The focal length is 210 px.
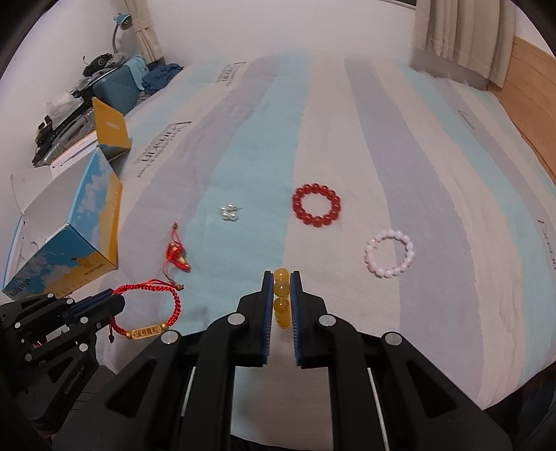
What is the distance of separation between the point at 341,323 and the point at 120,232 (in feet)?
1.285

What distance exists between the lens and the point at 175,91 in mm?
764

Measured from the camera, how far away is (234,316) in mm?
75

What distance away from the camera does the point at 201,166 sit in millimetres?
394

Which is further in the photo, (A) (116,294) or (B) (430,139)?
(B) (430,139)

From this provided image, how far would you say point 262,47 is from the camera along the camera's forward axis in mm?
847

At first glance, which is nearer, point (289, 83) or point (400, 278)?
point (400, 278)

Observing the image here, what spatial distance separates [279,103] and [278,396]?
665 mm

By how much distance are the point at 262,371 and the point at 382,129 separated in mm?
544

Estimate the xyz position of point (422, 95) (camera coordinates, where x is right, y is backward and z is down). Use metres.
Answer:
(0.551, -0.602, -0.520)

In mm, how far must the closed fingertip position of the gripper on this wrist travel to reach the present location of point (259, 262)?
141

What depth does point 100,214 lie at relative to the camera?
261mm

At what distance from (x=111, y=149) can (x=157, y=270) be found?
380mm

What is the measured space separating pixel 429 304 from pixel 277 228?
231 mm

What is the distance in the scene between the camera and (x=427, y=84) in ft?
2.180

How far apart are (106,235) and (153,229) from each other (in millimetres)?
90

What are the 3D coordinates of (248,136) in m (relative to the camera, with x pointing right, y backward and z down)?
(-0.081, -0.449, -0.201)

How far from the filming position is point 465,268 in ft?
0.758

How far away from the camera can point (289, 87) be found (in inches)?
24.97

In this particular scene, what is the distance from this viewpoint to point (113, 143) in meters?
0.368

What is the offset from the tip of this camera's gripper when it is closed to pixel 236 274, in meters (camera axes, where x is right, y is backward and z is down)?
(-0.060, -0.130, 0.024)

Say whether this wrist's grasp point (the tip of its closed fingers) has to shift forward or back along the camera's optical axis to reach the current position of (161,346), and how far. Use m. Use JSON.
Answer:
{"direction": "back", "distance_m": 0.074}

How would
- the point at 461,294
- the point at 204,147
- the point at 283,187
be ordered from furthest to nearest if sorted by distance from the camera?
the point at 204,147 > the point at 283,187 > the point at 461,294

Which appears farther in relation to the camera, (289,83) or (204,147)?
(289,83)

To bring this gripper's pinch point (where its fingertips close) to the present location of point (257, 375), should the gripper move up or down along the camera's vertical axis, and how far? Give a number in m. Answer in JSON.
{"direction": "down", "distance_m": 0.123}

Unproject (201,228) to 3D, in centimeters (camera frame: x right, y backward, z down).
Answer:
(-12.2, -30.1, 0.3)

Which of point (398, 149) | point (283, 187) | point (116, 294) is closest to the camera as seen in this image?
point (116, 294)
